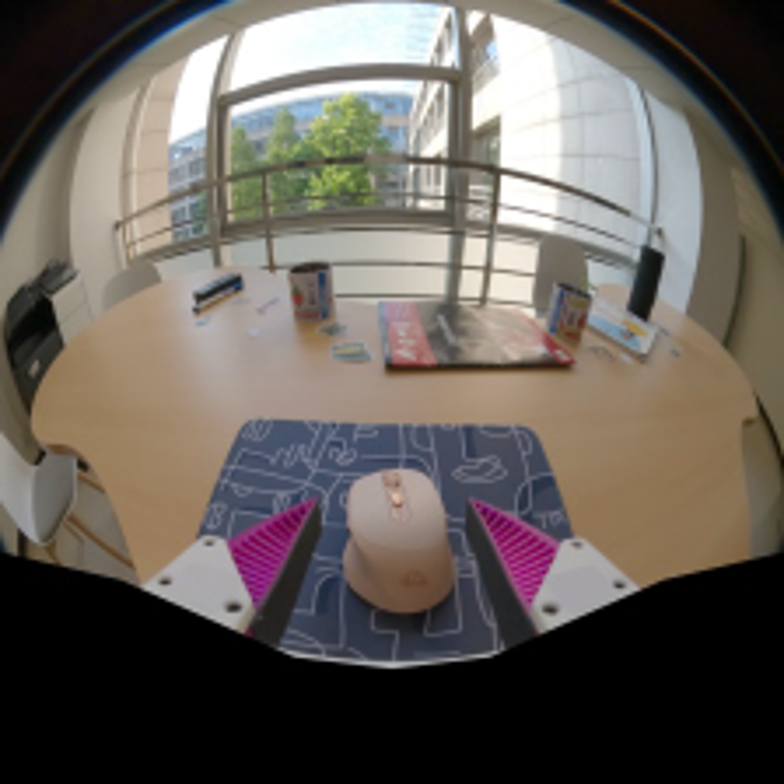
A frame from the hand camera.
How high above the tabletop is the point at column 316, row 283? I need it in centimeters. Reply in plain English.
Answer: Measured up from the tabletop, the point at column 316, row 283 is at 6.6 cm.
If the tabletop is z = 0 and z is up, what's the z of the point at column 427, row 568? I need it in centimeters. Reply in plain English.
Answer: Measured up from the tabletop, the point at column 427, row 568 is at 4.7 cm.
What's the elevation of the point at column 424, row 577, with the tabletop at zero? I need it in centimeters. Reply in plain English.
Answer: Relative to the tabletop, the height of the point at column 424, row 577 is 4.2 cm.
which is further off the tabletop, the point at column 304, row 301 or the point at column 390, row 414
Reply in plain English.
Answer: The one that's higher is the point at column 304, row 301.
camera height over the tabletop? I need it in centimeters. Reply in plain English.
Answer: The lens's height over the tabletop is 21.7 cm.
